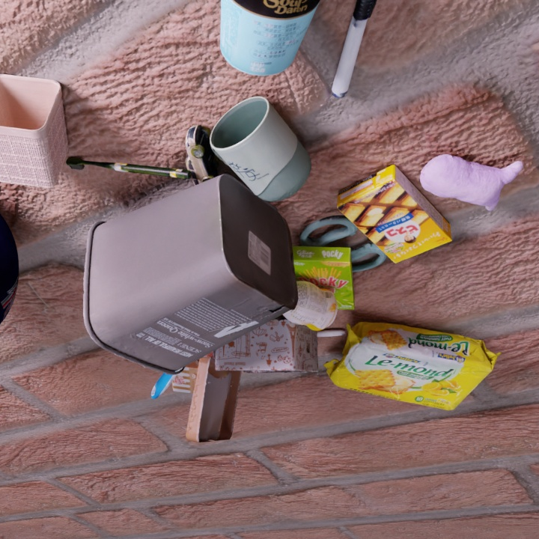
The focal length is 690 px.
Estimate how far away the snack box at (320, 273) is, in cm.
100.9
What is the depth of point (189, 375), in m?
1.197
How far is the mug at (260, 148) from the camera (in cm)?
82.7
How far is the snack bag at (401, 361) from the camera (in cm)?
113.7
